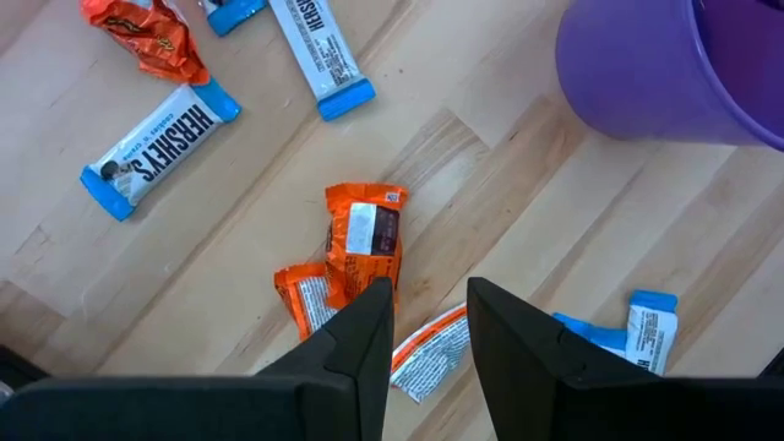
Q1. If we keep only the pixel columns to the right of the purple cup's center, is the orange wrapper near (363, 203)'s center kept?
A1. No

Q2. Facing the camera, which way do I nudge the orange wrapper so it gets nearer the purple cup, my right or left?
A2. Left

